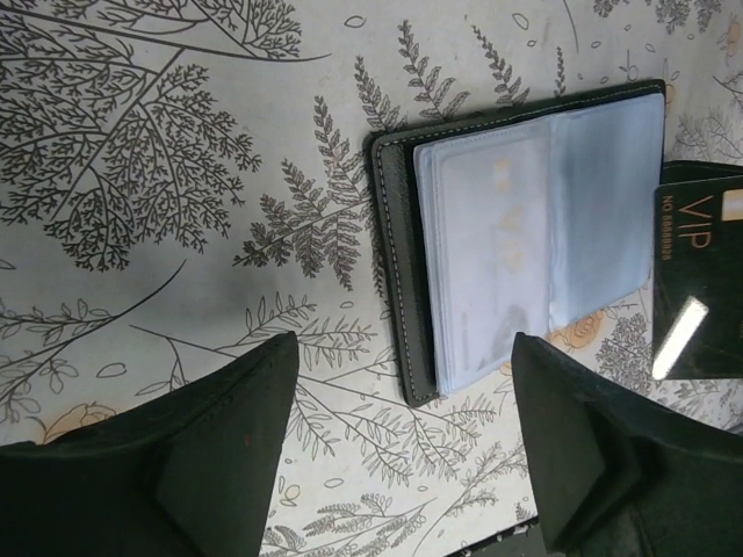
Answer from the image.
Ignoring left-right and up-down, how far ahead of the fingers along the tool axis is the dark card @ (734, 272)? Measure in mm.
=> 38 millimeters
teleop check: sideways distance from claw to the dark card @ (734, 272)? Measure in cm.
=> 11.9 centimeters right
